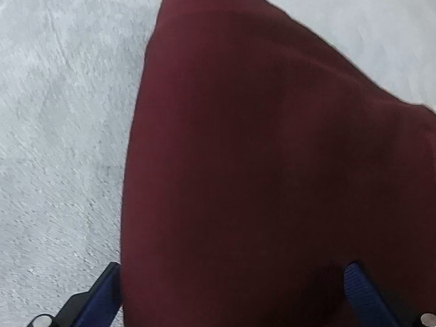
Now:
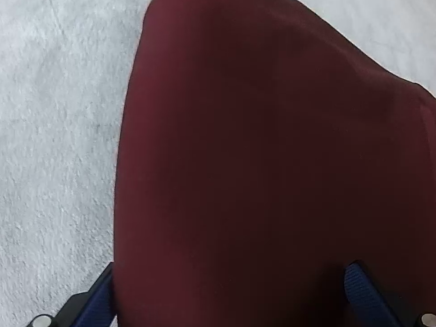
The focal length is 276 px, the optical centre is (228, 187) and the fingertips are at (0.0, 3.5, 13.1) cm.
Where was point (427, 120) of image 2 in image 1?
[433, 147]
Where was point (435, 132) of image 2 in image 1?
out of view
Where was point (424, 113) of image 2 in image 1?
[430, 140]
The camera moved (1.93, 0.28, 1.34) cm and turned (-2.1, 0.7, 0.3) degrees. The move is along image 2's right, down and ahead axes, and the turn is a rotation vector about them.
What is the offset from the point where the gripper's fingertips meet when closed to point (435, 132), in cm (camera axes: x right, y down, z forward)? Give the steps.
Match in image 1: out of view, so can't triangulate
Depth by eye ≈ 17.4 cm
Right of the camera ≈ 16.8 cm
Down from the camera ≈ -4.4 cm
From the fingertips = (right, down, depth) − fingertips = (16.8, -4.4, 17.4) − (0.0, 3.5, 13.1) = (16.8, -7.9, 4.3) cm
If I closed now, would that point be between the fingertips? no
